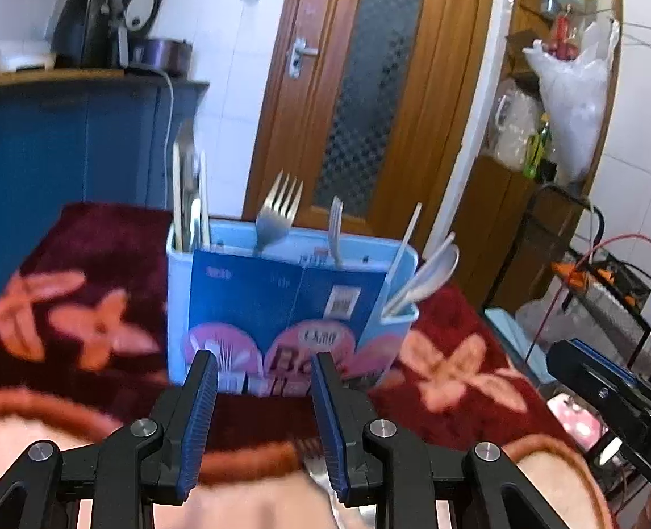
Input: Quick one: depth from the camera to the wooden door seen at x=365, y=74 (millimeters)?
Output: 1295
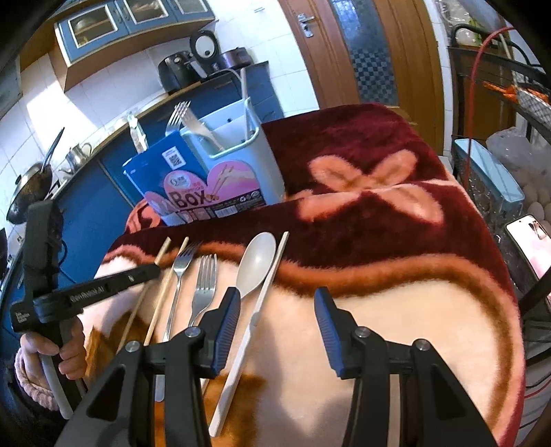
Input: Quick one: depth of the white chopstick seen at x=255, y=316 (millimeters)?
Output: 144
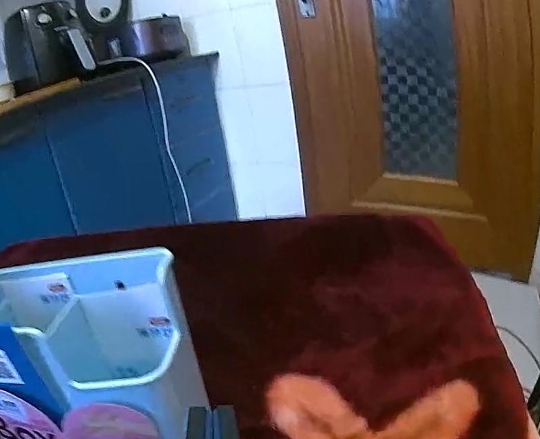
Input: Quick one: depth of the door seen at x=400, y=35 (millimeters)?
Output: 1183
